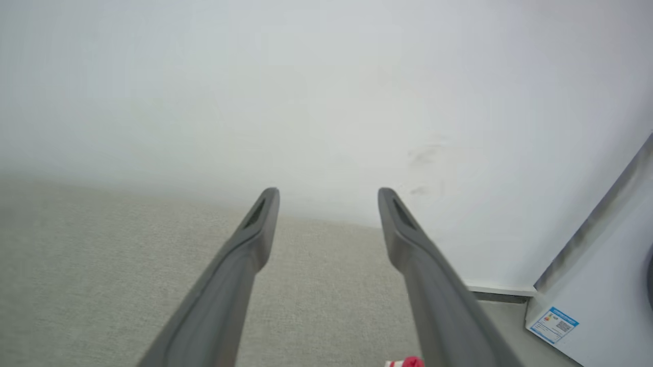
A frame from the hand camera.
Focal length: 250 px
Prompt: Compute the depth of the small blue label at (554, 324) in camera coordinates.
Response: The small blue label at (554, 324) appears at a camera distance of 73.4 centimetres.

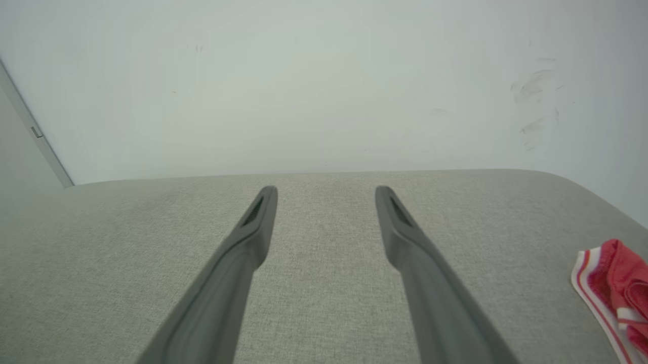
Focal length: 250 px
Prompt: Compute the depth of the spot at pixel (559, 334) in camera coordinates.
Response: The spot at pixel (559, 334) appears at a camera distance of 18.1 centimetres.

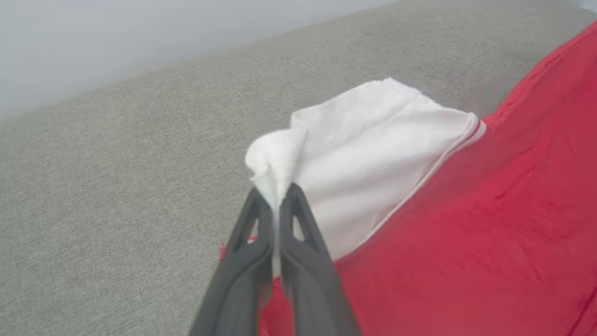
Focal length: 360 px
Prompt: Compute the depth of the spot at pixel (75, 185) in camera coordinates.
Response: The spot at pixel (75, 185) appears at a camera distance of 30.1 centimetres.

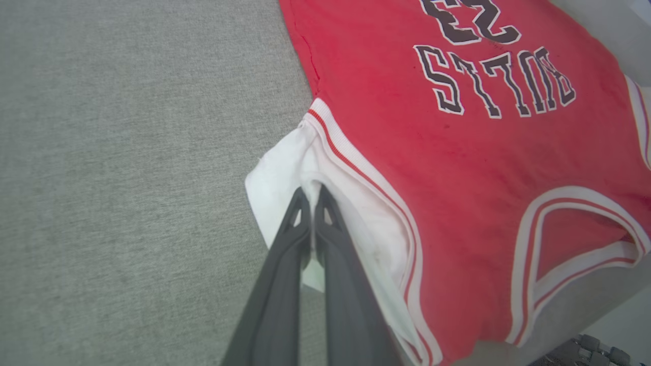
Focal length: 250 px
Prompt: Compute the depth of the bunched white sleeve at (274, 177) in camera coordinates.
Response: The bunched white sleeve at (274, 177) appears at a camera distance of 14.8 centimetres.

